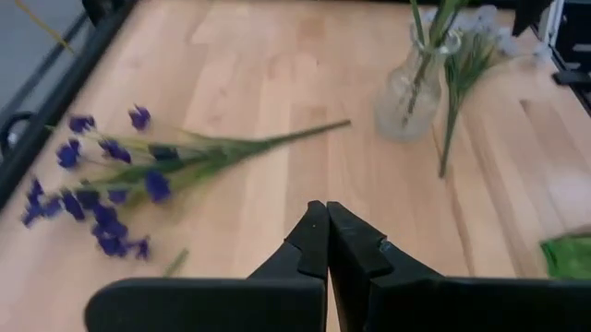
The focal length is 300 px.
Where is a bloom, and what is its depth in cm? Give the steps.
Pixel: (115, 151)
Edges: (103, 140), (128, 162)
Span in the image = √((128 − 103)² + (162 − 140)²) = 33 px
True span ≈ 3.5 cm
Distance from the camera = focal length × true span / span in the image = 300 × 3.5 / 33 = 31.8 cm
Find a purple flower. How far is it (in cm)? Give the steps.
Pixel: (154, 180)
Edges: (148, 170), (164, 198)
Span in the image = √((164 − 148)² + (198 − 170)²) = 32 px
True span ≈ 3.3 cm
Distance from the camera = focal length × true span / span in the image = 300 × 3.3 / 32 = 30.9 cm
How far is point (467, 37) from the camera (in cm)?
48.2
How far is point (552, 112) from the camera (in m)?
0.421
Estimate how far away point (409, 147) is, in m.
0.379
